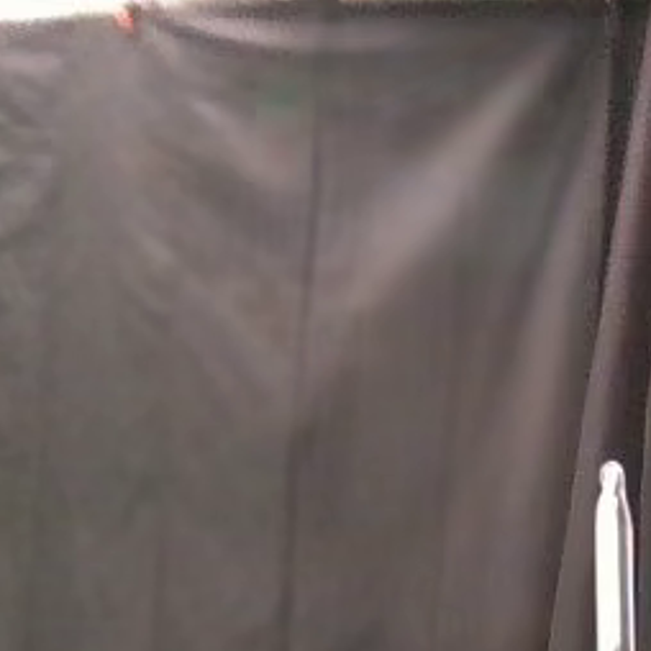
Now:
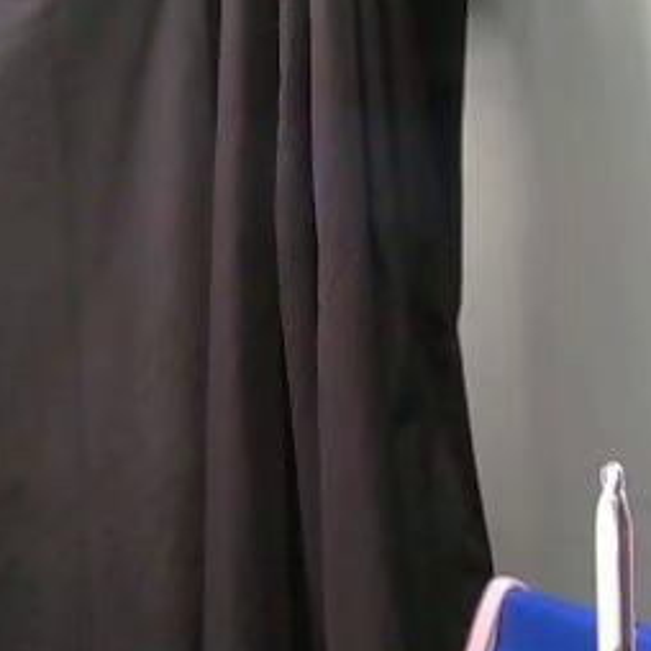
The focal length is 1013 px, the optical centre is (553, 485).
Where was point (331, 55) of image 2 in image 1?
out of view
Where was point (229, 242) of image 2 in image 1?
[597, 440]
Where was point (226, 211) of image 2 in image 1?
[598, 409]
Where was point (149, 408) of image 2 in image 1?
[499, 597]
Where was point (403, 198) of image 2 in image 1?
out of view
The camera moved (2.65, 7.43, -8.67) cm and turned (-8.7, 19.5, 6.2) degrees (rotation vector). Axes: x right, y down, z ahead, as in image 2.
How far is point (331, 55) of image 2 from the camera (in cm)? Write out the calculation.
In image 1: out of view, so can't triangulate
Depth by eye ≈ 102.8 cm
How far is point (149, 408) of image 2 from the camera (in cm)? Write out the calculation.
In image 1: (499, 597)
Lens distortion: small
Corrected for the turn = (499, 597) rotated by (8.7, -19.5, -6.2) degrees = (139, 470)
Disparity in y = 470 - 408 = 62 px
Pixels from centre = 470 - 485 = -15 px
Depth = (focal length · move down - pixels from centre · move ahead) / disparity = (1013 · 7.43 - (-15) · (-8.67)) / 62 = (7526.59 - 130.05) / 62 = 7396.54 / 62 = 119.3 cm
